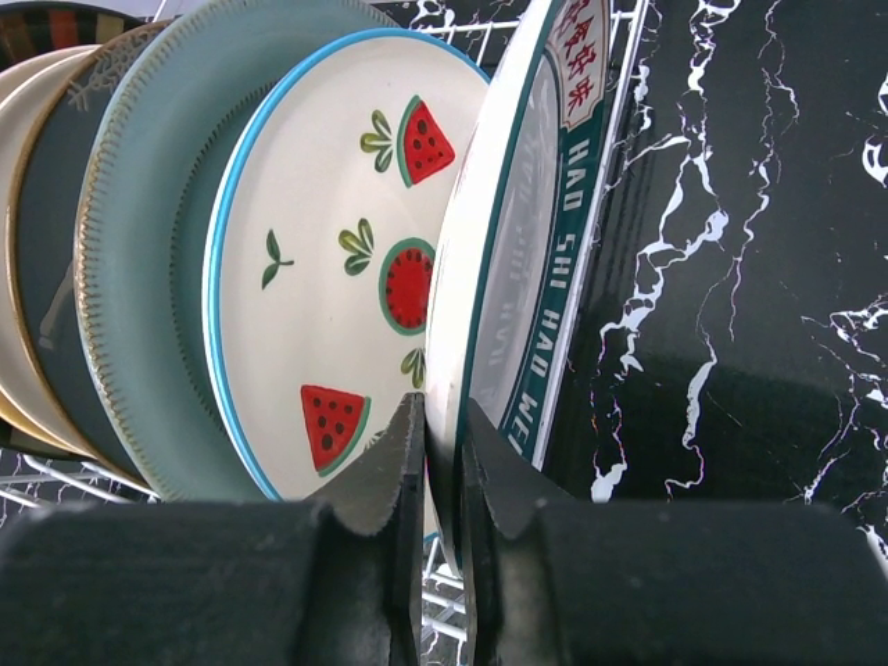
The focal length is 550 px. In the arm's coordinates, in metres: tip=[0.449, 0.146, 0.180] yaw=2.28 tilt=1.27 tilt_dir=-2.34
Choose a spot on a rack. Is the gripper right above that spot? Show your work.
Rack: at (625, 28)
Spot straight below the gripper: (538, 483)
Offset right in the picture ~ 0.084 m
Offset up in the picture ~ 0.297 m
Picture right, in the arm's axes = (cos(yaw), sin(yaw)) = (cos(2.28), sin(2.28)) = (-0.651, 0.759)
Picture up, in the arm's axes = (-sin(yaw), cos(yaw)) = (-0.759, -0.651)
Move = offset right * picture right + offset up * picture up = 0.084 * (-0.651, 0.759) + 0.297 * (-0.759, -0.651) = (-0.280, -0.130) m
Target = tip + move = (0.449, 0.146) + (-0.280, -0.130) = (0.169, 0.016) m
Distance to move = sqrt((-0.280)**2 + (-0.130)**2) = 0.309 m
Lined up (within 0.02 m)? 0.309 >= 0.02, so no
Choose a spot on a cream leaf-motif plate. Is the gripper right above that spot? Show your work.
Cream leaf-motif plate: at (330, 201)
Spot straight below the gripper: (538, 483)
Offset right in the picture ~ -0.041 m
Offset up in the picture ~ 0.079 m
Picture right, in the arm's axes = (cos(yaw), sin(yaw)) = (cos(2.28), sin(2.28)) = (-0.651, 0.759)
Picture up, in the arm's axes = (-sin(yaw), cos(yaw)) = (-0.759, -0.651)
Move = offset right * picture right + offset up * picture up = -0.041 * (-0.651, 0.759) + 0.079 * (-0.759, -0.651) = (-0.033, -0.083) m
Target = tip + move = (0.449, 0.146) + (-0.033, -0.083) = (0.416, 0.063) m
Distance to move = sqrt((-0.033)**2 + (-0.083)**2) = 0.089 m
Lined up (within 0.02 m)? 0.089 >= 0.02, so no
